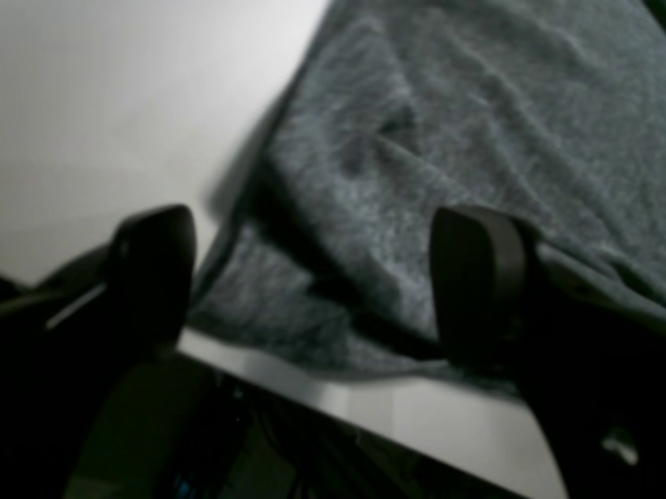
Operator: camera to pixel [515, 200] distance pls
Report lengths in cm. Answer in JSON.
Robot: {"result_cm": 18.7}
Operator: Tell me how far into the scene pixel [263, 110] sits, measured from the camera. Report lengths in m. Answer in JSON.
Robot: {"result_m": 0.126}
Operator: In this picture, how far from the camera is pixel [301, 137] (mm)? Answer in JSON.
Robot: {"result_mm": 128}
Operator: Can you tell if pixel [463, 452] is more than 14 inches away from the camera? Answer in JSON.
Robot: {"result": false}
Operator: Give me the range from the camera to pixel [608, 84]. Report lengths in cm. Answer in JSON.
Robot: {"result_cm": 21.6}
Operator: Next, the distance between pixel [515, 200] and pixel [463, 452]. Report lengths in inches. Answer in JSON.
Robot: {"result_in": 5.0}
